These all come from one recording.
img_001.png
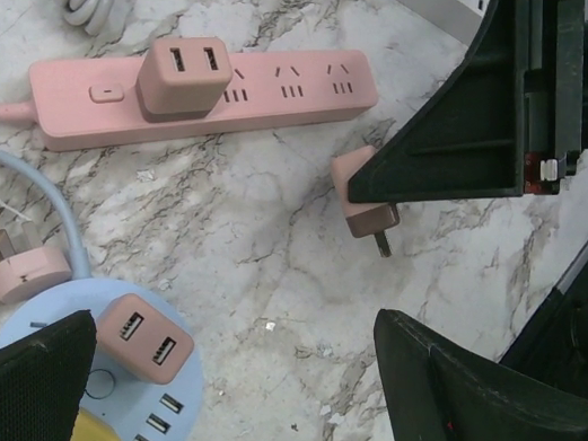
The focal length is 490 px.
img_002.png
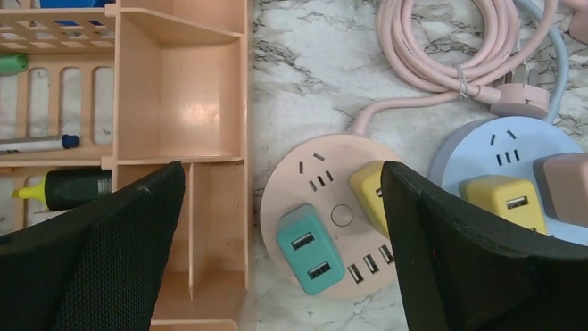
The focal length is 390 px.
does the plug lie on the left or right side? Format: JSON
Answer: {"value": "right"}
